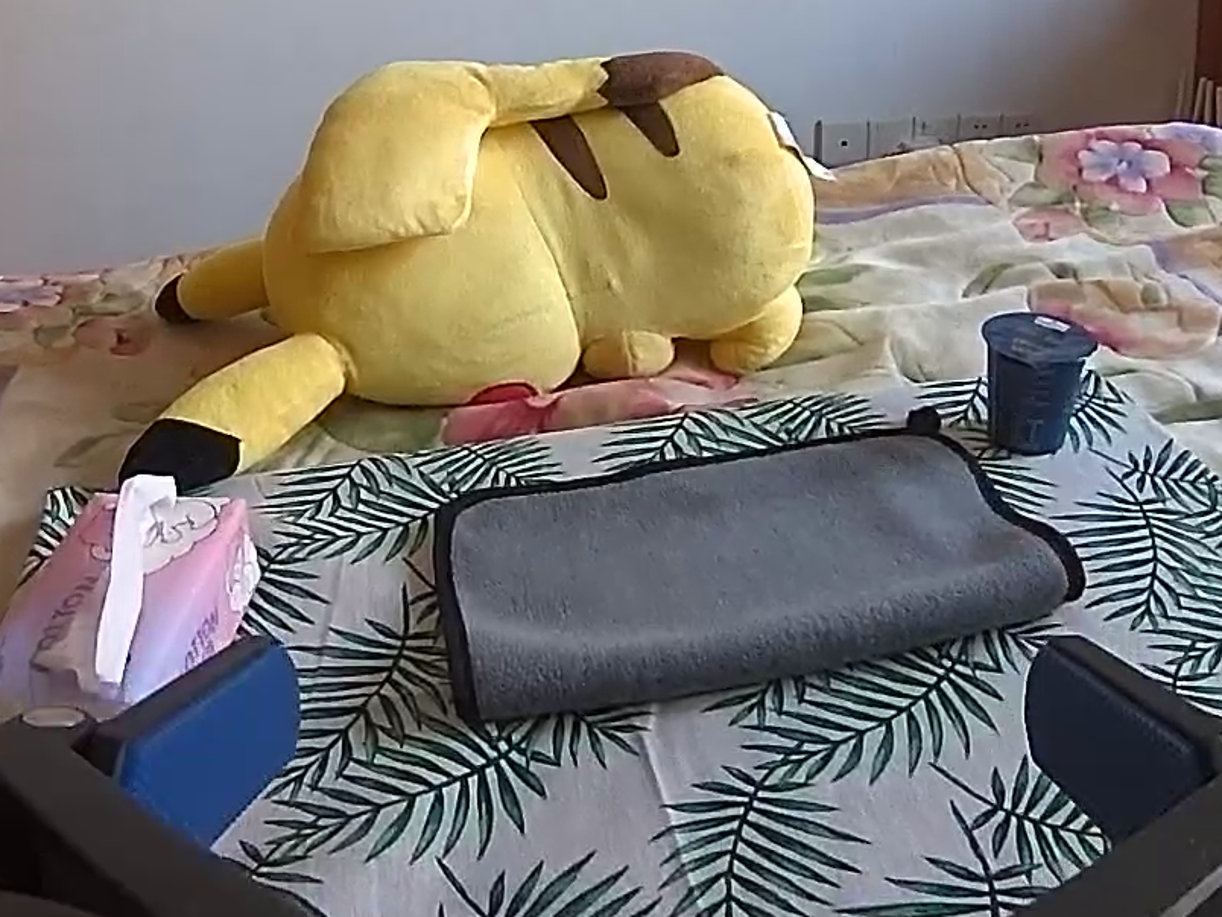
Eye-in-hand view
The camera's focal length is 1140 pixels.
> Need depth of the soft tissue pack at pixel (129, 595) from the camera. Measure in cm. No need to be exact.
Looks like 42 cm.
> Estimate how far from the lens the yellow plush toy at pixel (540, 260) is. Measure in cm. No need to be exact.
The yellow plush toy at pixel (540, 260) sits about 73 cm away.
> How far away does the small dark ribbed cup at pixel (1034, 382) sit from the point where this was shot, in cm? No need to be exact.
It's 61 cm away.
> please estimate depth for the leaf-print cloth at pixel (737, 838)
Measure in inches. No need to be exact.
I'd estimate 16 in.
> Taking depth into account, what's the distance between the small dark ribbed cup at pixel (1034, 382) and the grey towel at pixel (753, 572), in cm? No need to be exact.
Best guess: 21 cm.
